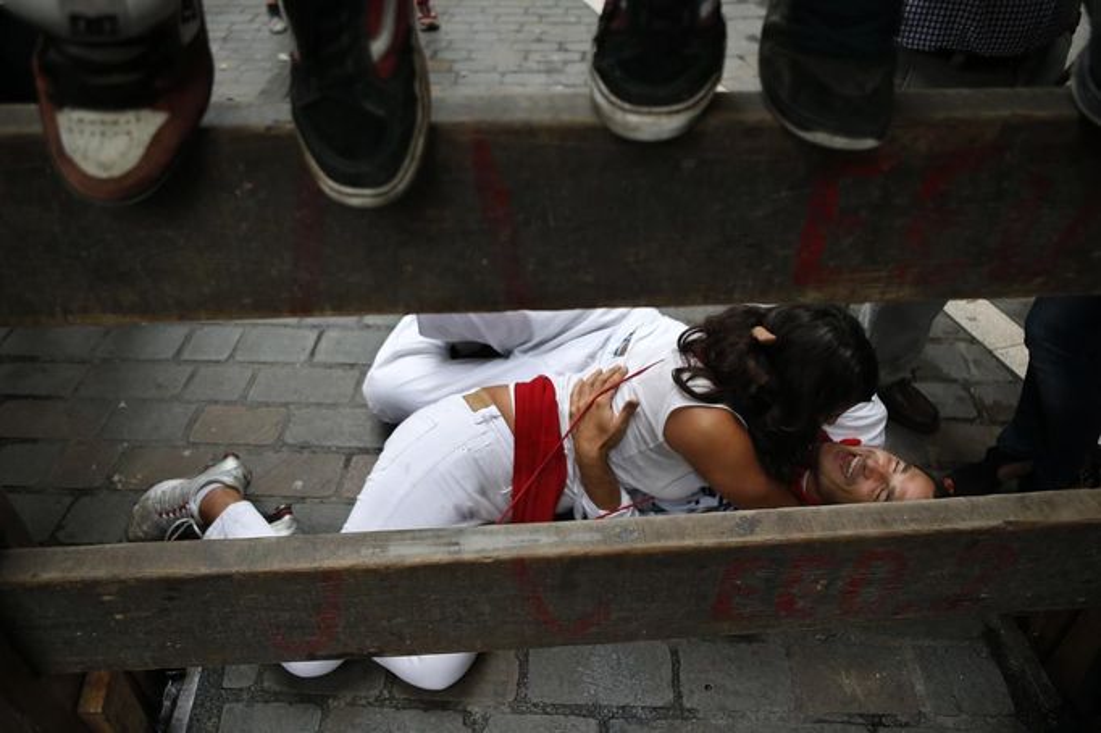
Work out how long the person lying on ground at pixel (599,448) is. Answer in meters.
1.5 meters.

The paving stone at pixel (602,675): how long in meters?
0.3 meters.

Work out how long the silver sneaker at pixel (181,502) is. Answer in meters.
0.3 meters.

